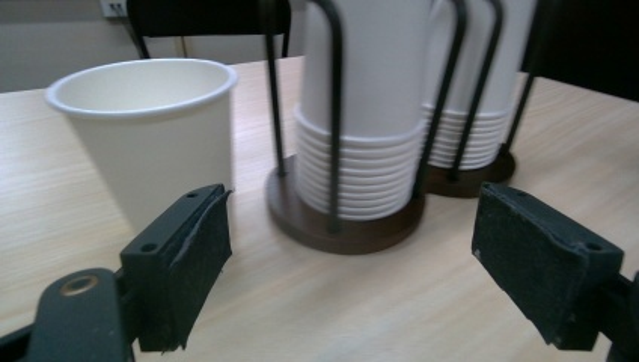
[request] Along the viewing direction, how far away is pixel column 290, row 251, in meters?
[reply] About 0.187 meters
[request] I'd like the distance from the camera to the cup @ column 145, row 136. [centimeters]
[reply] About 13.0 centimeters
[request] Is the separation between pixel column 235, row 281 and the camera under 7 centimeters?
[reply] No
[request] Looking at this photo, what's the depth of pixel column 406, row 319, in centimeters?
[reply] About 15.4 centimeters
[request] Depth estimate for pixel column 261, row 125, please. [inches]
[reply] About 12.7 inches
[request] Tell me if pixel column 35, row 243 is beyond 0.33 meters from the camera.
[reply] No
